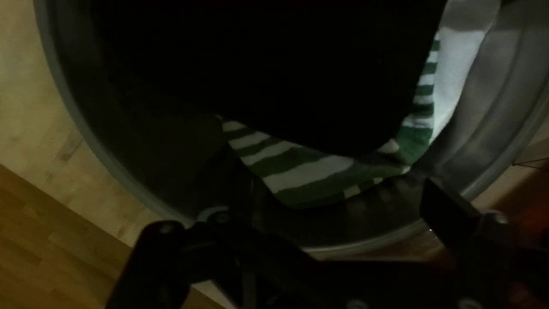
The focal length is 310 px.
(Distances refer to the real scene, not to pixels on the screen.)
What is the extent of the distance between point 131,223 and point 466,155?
314mm

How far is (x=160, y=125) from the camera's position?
216 millimetres

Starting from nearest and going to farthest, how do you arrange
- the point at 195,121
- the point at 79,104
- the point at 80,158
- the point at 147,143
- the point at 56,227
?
the point at 79,104 → the point at 147,143 → the point at 195,121 → the point at 80,158 → the point at 56,227

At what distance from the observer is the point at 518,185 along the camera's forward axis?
0.30 metres

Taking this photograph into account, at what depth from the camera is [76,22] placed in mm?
159

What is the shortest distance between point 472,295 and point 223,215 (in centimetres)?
7.9

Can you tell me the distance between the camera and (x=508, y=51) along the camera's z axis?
0.19 m

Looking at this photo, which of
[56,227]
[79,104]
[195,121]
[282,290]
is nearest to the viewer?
[282,290]

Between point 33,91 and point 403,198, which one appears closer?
point 403,198

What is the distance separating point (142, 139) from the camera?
195 millimetres

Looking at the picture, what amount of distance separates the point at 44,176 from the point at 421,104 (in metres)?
0.35

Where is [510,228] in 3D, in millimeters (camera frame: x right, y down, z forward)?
(82, 25, 110)

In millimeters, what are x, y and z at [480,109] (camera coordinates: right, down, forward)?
(130, -30, 200)

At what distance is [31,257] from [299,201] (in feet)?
5.51

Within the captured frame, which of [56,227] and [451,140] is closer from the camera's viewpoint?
[451,140]

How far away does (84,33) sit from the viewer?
0.537 ft

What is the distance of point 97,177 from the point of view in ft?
1.04

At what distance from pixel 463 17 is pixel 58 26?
0.725ft

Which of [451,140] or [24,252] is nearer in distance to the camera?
[451,140]

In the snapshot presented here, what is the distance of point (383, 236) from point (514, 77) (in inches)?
4.76

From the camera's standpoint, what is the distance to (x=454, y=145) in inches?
8.22

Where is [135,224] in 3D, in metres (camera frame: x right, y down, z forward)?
(-0.150, 0.073, 0.335)

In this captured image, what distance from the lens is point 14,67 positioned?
28.2 centimetres
